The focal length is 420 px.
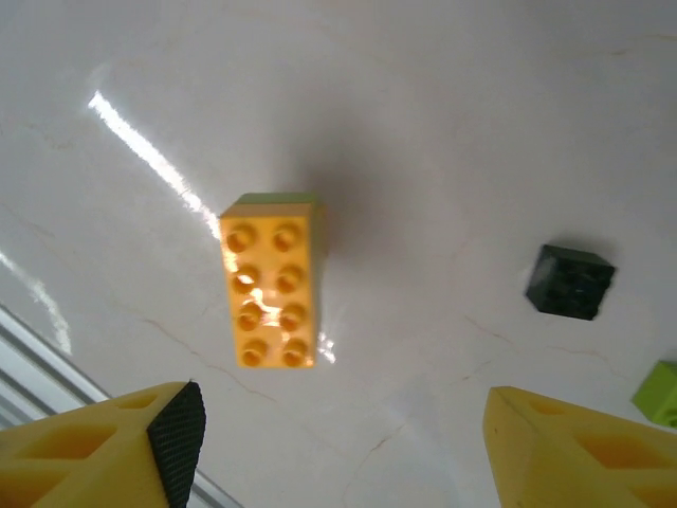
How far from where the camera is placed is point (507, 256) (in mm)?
227

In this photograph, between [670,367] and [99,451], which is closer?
[99,451]

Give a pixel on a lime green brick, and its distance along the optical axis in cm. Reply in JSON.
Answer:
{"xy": [277, 198], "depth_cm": 17.3}

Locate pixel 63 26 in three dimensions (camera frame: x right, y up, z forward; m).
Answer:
(-0.129, 0.108, 0.196)

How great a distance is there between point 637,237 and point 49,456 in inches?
10.27

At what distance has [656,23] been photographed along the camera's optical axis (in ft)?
0.604

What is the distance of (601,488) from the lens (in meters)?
0.055

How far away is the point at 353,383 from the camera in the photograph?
0.861ft

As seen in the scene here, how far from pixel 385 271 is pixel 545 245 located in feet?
0.285

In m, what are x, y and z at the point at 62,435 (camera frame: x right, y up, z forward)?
(-0.047, -0.031, 0.070)

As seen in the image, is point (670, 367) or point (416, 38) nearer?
point (416, 38)

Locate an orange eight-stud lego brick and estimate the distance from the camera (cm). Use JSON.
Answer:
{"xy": [270, 294], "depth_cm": 15.6}

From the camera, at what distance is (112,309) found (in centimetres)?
25.1

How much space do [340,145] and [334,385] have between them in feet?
0.487

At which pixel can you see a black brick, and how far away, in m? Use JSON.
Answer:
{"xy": [571, 282], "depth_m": 0.209}

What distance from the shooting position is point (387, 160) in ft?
0.693

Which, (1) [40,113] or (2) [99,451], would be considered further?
(1) [40,113]

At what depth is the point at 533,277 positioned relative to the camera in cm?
22.8

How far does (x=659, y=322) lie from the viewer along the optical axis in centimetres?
23.7

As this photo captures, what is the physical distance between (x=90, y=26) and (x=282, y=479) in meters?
0.299
